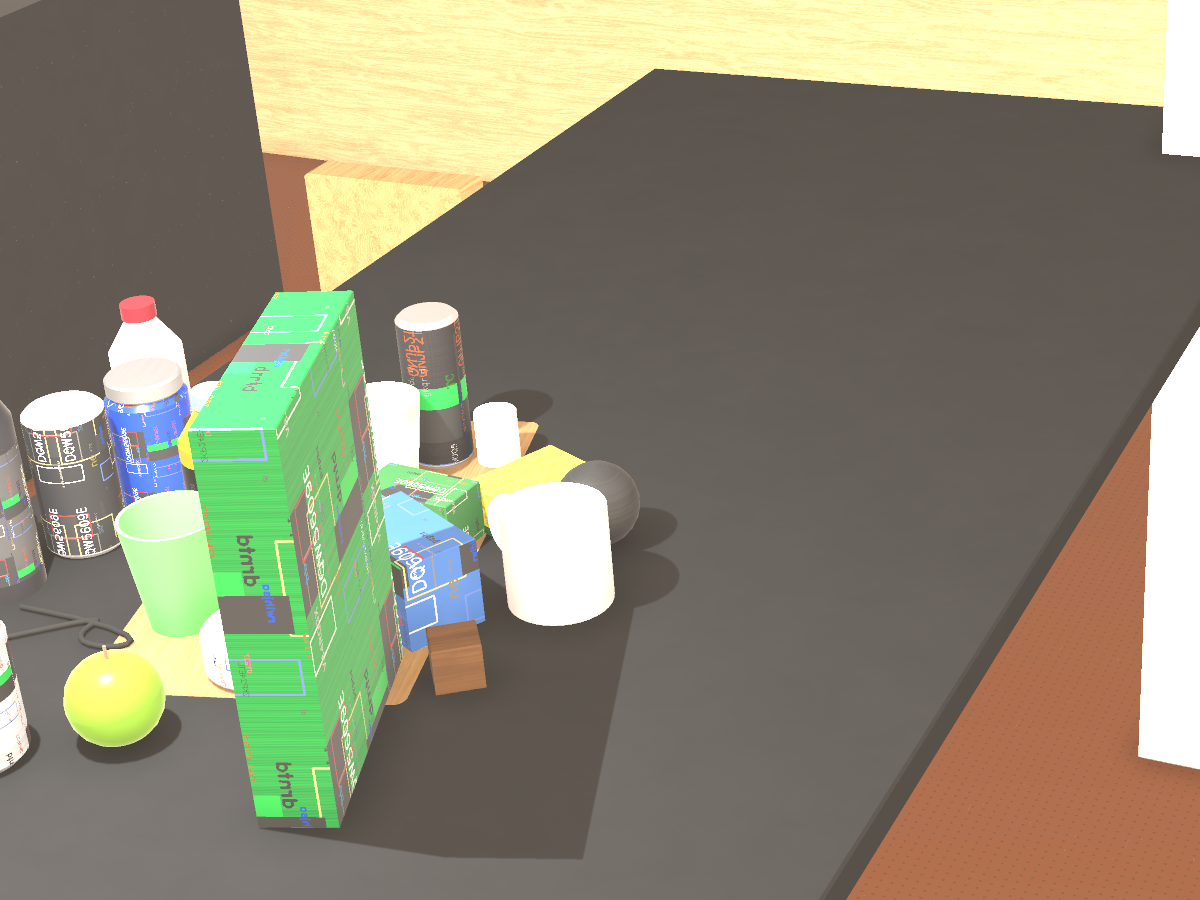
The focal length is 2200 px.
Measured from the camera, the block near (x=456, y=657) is 1.54 meters away.
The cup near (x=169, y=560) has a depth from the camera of 1.61 meters.
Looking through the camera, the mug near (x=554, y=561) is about 1.60 meters away.
